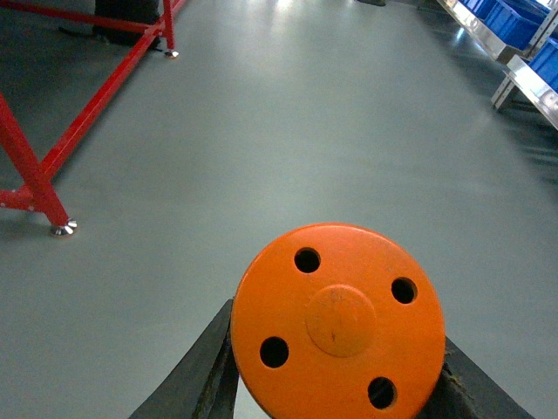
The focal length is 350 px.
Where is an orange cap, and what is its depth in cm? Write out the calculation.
Location: (337, 323)
Edge pixels: (231, 321), (442, 321)
Apparent span = 442 - 231 = 211 px
Physical span: about 4.5 cm
Depth = focal length * physical span / apparent span = 350 * 4.5 / 211 = 7.5 cm
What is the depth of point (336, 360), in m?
0.069
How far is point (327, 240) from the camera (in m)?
0.076
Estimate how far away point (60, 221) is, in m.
1.145
